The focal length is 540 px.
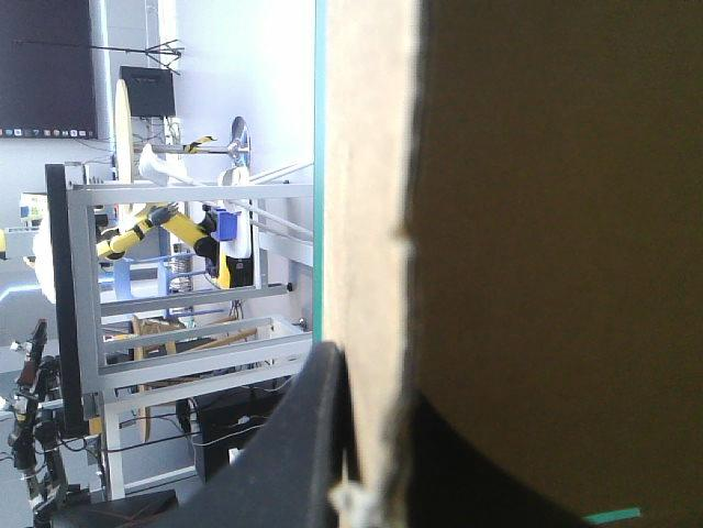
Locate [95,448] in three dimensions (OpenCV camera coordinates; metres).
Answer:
(-0.986, 0.825, 2.145)

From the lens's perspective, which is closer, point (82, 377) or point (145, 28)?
point (82, 377)

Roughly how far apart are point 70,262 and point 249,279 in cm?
158.4

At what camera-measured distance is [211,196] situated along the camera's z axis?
7.028ft

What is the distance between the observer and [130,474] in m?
2.370

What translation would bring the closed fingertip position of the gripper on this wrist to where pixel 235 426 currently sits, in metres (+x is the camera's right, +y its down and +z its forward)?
(-0.449, 0.725, 2.064)

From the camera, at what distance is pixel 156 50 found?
16.101 feet

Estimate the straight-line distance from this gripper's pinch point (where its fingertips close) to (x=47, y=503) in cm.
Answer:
239.3

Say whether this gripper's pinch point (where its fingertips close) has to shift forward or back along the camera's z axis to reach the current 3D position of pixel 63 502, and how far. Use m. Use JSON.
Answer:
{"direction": "forward", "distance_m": 1.927}

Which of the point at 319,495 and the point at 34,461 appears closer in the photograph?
the point at 319,495

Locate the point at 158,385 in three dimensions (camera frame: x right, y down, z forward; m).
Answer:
(-0.726, 0.571, 2.103)

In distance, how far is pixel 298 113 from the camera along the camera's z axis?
9.113 ft

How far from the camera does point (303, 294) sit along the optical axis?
2.907 meters

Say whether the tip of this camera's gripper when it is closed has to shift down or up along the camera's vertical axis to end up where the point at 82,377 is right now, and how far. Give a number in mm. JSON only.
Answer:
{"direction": "down", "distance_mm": 460}

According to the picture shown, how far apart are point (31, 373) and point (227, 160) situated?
6.524 feet

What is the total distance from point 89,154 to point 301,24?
10.150 ft

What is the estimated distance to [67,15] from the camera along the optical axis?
4784 millimetres

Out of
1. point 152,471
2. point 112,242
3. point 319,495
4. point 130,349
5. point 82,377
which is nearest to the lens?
point 319,495

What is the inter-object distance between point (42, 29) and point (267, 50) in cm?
281.6

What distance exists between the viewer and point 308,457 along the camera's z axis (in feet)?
0.242

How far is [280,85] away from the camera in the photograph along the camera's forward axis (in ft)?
9.679

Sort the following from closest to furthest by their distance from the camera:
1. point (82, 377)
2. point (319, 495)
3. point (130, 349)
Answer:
point (319, 495)
point (82, 377)
point (130, 349)

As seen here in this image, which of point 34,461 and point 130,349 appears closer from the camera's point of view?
point 34,461

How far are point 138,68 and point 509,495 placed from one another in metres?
5.340

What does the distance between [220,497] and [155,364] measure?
2083 mm

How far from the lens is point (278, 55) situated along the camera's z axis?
2944mm

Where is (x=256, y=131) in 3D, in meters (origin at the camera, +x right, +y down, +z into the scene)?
(-0.553, -0.642, 3.303)
